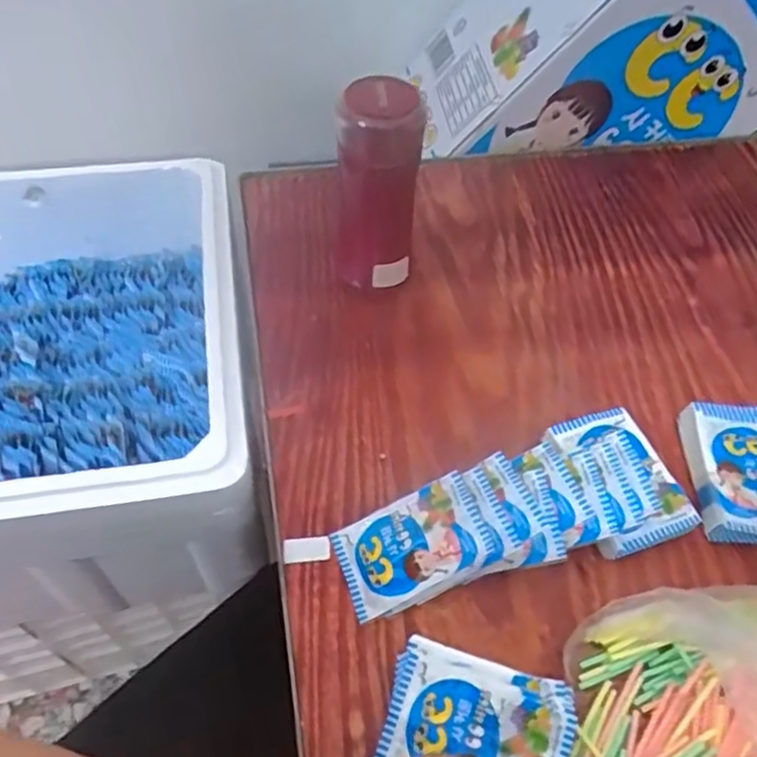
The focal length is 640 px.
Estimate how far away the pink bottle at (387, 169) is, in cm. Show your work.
Edges: (382, 75), (382, 287)
Physical span ≈ 17.9 cm
Span in pixels = 287 - 75 = 212 px
Distance from the camera = focal length * physical span / span in pixels = 640 * 17.9 / 212 = 54.0 cm
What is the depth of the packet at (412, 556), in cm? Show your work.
Edges: (347, 585), (481, 514)
Physical span ≈ 10.4 cm
Span in pixels = sqrt((481 - 347)^2 + (585 - 514)^2) = 152 px
Distance from the camera = focal length * physical span / span in pixels = 640 * 10.4 / 152 = 43.8 cm
